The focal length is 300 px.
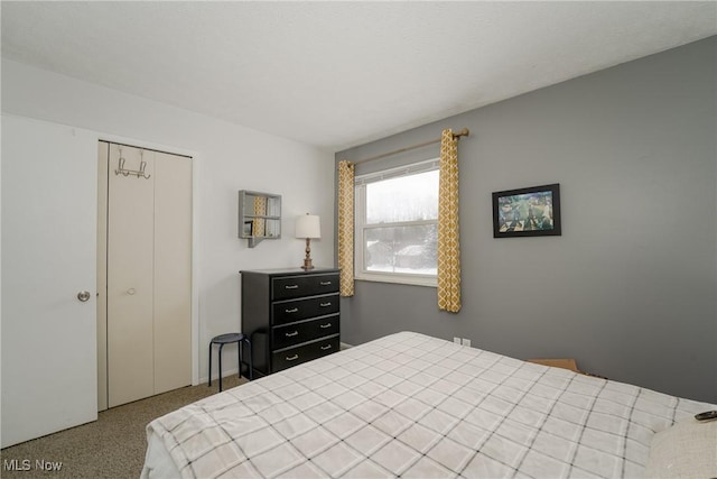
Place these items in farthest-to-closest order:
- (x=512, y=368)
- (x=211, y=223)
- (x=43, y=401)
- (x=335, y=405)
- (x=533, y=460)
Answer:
(x=211, y=223) > (x=43, y=401) > (x=512, y=368) > (x=335, y=405) > (x=533, y=460)

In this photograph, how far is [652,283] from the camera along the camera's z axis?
204 centimetres

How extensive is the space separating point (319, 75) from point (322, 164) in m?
1.81

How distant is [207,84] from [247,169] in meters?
0.99

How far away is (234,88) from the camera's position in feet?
8.11

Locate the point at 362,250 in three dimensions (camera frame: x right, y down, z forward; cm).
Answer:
(5, 15, 390)

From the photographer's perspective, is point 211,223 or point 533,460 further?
point 211,223

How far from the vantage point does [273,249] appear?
11.6 ft

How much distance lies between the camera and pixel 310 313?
3105 mm

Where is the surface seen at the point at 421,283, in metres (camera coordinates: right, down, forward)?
(0.68, 0.47, 3.25)

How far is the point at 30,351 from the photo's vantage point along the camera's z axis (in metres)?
2.04

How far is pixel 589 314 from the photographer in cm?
227

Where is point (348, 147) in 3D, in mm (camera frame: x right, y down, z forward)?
(-127, -1230, 4020)

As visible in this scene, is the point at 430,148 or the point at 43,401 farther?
the point at 430,148

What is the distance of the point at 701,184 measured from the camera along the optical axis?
190 cm

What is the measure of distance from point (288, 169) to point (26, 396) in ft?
9.43

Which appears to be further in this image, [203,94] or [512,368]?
[203,94]

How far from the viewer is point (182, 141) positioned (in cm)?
282

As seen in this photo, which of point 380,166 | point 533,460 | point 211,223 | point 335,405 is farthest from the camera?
point 380,166

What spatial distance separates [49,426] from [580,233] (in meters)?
4.08

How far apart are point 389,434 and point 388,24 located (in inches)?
81.5

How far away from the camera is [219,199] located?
120 inches

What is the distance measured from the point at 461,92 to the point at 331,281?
7.26 feet
